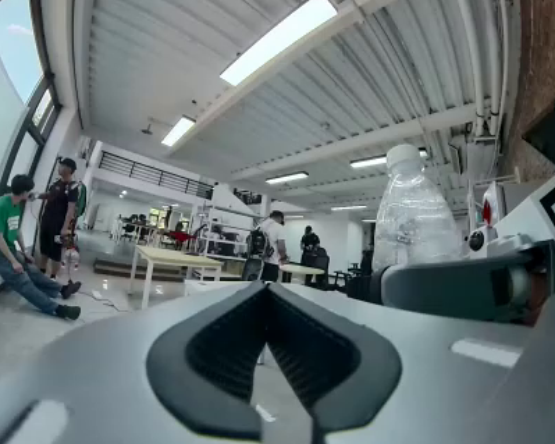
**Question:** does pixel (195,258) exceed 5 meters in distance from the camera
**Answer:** No

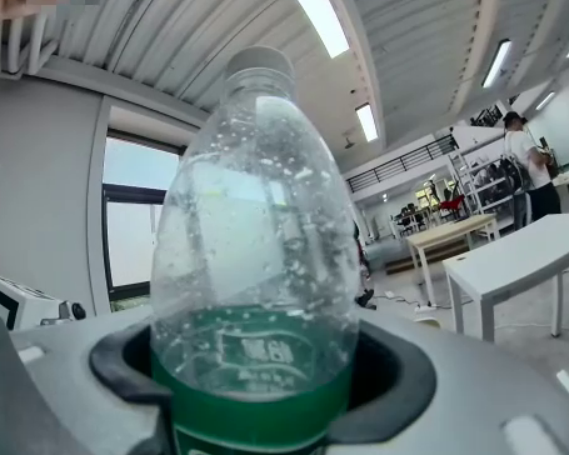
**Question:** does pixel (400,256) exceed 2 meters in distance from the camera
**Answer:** Yes

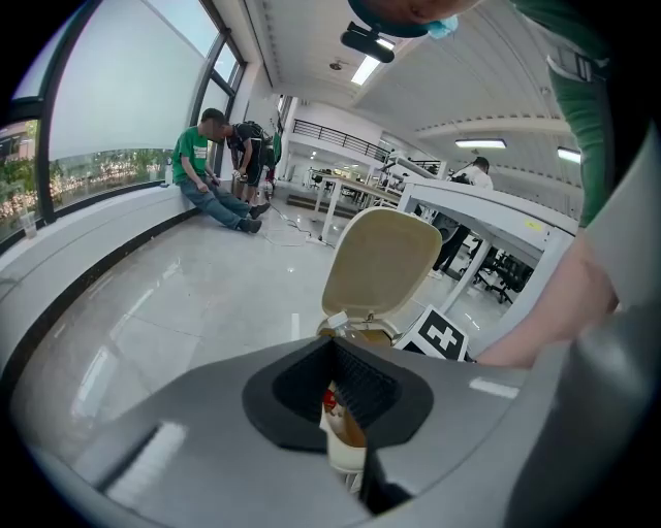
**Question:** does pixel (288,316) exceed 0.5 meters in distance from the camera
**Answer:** Yes

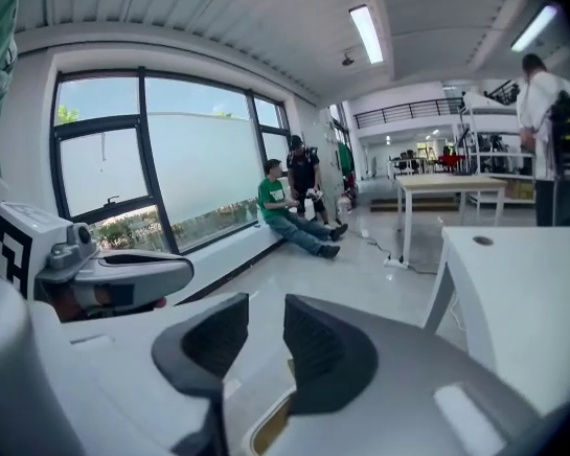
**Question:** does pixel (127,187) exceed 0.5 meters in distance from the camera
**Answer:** Yes

